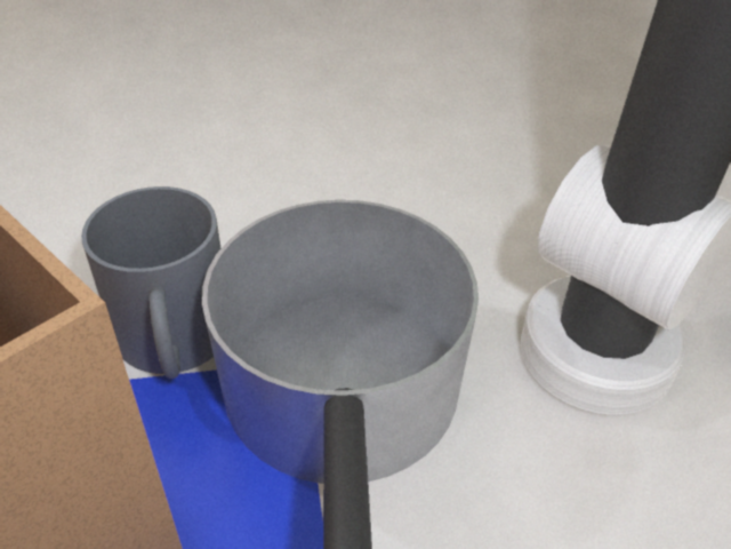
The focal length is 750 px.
Seen from the camera, the mug at (176, 286) lies at a depth of 48.2 centimeters.
When the pot at (337, 331) and the spot at (126, 429) are compared by camera distance, the farther is the pot at (337, 331).
From where the picture was taken, the spot at (604, 304) is about 47.9 centimeters away.
